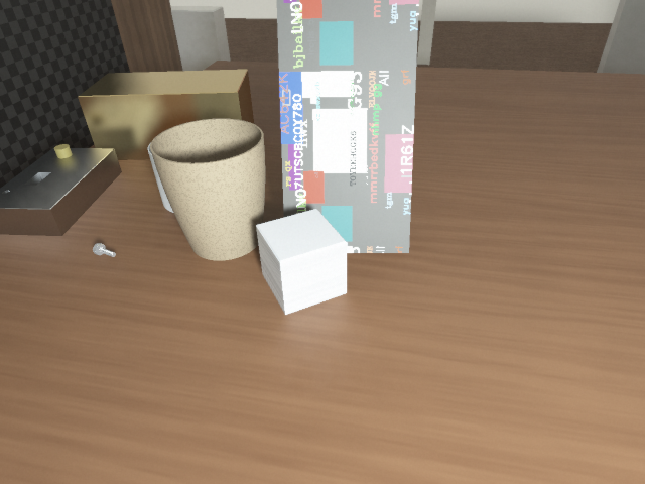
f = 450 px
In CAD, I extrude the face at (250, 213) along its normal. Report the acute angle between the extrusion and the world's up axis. 82 deg
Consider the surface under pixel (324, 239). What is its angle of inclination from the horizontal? 0 deg
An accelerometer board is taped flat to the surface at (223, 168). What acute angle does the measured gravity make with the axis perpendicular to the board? 88 deg
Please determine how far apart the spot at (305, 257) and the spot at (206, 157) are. 15 centimeters
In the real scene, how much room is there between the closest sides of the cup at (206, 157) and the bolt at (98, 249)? 6 centimeters
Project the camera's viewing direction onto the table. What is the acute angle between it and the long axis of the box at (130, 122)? 90 deg
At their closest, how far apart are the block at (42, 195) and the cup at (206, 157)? 11 centimeters
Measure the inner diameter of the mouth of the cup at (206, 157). 8 centimeters
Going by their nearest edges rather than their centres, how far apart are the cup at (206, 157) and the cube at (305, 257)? 2 centimeters
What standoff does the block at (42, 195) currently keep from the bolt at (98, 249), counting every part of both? 5 centimeters
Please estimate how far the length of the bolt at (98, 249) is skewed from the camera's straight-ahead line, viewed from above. 61 deg
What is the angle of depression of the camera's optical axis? 36 deg
